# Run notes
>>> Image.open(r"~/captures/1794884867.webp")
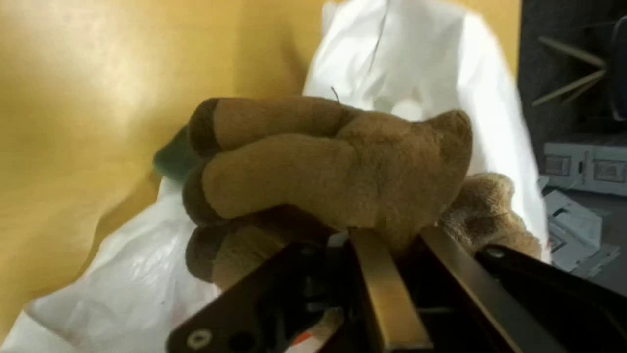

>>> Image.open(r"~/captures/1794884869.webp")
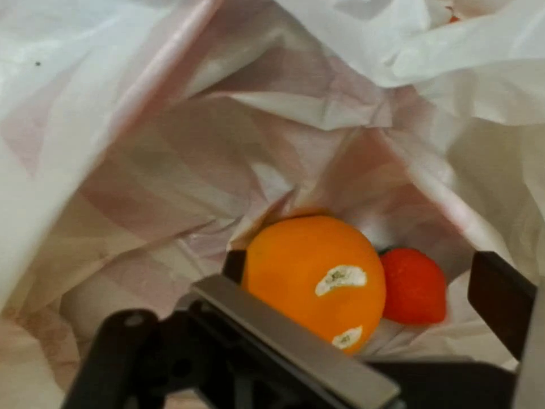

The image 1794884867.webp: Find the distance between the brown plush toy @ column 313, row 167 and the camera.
0.121 meters
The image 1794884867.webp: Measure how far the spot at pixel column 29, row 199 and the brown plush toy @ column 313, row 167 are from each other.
0.199 meters
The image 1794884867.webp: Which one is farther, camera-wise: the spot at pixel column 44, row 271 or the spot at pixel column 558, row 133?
the spot at pixel column 558, row 133
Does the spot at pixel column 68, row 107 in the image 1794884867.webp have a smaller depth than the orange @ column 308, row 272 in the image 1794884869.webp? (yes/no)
no
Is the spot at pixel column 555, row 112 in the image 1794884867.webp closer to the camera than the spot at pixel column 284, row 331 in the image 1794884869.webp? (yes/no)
no
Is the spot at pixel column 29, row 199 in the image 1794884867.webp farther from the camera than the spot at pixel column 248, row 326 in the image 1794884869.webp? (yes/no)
yes
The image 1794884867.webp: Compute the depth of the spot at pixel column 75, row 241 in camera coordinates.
0.234 meters
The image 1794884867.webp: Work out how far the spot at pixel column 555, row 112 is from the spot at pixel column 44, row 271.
2.639 meters
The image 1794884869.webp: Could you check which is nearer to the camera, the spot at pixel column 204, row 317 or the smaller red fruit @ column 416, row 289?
the spot at pixel column 204, row 317
